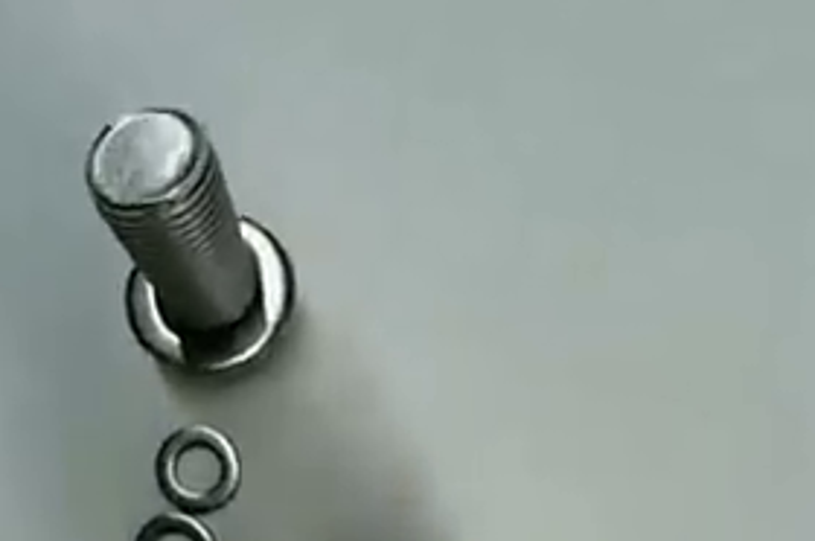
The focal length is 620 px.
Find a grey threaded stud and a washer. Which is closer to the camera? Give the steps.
Grey threaded stud: pixel (213, 280), depth ≈ 10.4 cm
Washer: pixel (187, 440), depth ≈ 13.0 cm
Comparison: 10.4 < 13.0
Closer to the camera: grey threaded stud
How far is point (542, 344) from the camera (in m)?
0.137
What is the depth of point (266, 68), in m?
0.164
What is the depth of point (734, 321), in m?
0.138
